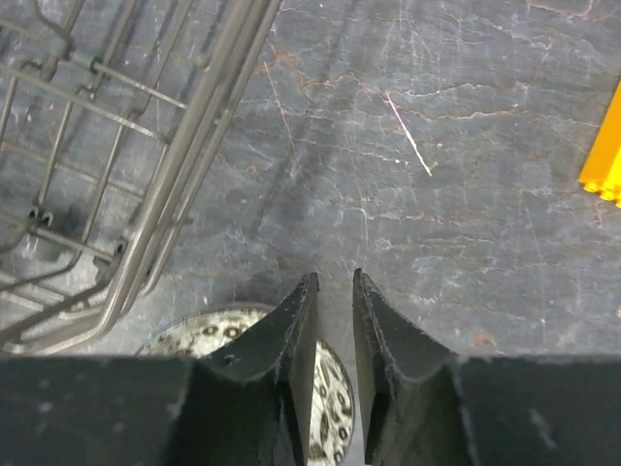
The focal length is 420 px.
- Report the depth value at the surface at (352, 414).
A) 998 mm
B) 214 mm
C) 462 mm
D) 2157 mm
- B) 214 mm
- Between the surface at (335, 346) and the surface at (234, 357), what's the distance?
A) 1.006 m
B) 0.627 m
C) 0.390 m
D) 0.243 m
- D) 0.243 m
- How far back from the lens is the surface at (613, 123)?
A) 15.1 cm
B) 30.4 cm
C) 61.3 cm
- B) 30.4 cm
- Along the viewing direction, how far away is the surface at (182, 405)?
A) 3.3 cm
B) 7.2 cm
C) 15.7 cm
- A) 3.3 cm
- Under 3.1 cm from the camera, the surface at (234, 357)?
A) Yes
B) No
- B) No
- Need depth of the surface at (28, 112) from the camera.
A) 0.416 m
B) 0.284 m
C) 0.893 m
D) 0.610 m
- B) 0.284 m
